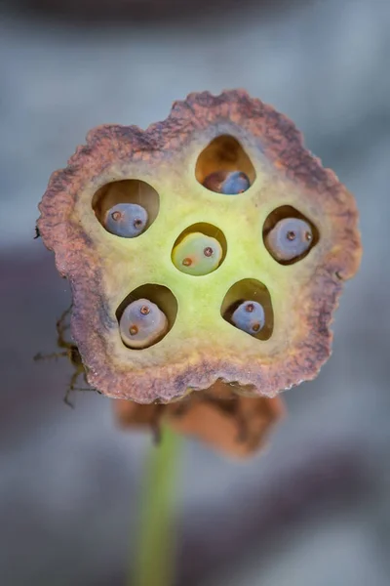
Prompt: Compute the depth of the lotus seed located at (x=142, y=324) in camera coordinates. Report lengths in cm. A rough figure will do. Leave out the unit.
Response: 23

Prompt: The lotus seed pod located at (x=246, y=258) is how far from the camera in cm? A rough figure will do. Leave out the unit.
Response: 25

Prompt: Quick check: how far is the spot at pixel (x=224, y=345) from the lotus seed pod located at (x=246, y=258) in cm? A rough figure will do. Leave out the unit.
Response: 2

